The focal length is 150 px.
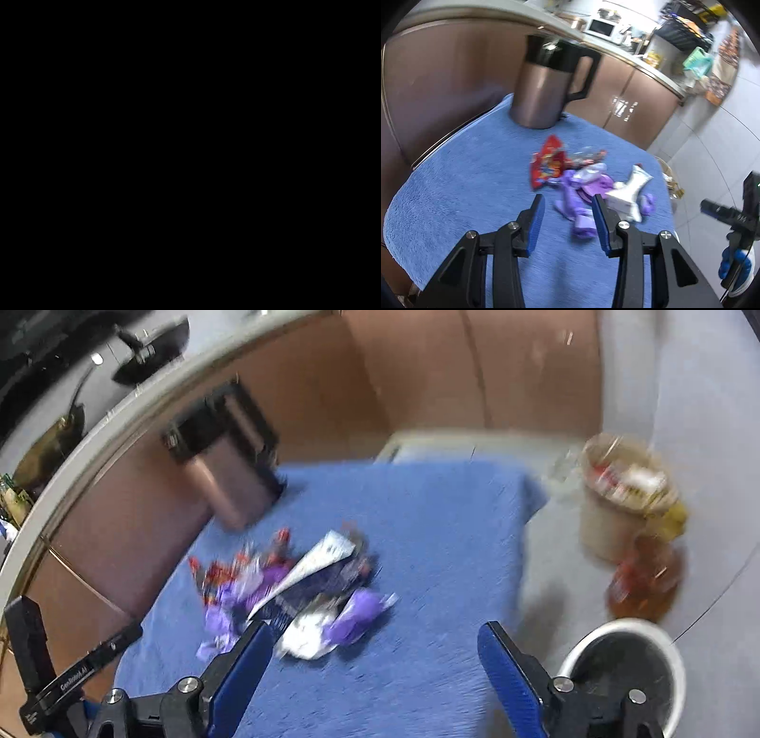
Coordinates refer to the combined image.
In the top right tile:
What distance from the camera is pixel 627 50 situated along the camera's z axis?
42.97 inches

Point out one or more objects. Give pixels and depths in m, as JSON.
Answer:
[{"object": "white packet", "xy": [630, 191], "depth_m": 0.232}, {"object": "brown-and-black jug", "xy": [544, 90], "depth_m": 0.308}, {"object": "red snack wrapper", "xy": [547, 163], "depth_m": 0.239}, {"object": "fluffy blue cloth", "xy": [459, 190], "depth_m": 0.188}]

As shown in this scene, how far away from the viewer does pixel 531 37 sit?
0.747ft

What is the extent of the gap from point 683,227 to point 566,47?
93.9cm

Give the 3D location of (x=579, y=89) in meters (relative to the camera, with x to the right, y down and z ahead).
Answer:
(0.091, -0.572, 1.085)

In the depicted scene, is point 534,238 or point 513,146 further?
point 513,146

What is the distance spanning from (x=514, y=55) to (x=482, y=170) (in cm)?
40.5

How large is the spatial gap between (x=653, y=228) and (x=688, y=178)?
2.355 feet

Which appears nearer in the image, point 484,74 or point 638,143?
point 484,74

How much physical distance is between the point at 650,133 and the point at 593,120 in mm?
525

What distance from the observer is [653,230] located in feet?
0.833

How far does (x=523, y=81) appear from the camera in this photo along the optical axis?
292 millimetres

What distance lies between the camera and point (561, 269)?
0.164 m

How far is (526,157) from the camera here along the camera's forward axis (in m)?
0.291

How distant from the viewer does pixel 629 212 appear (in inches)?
8.76

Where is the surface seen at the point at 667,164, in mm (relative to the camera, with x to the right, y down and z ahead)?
(815, 40, 999)

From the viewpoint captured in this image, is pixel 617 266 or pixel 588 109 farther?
pixel 588 109

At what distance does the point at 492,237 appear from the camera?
2.70 inches
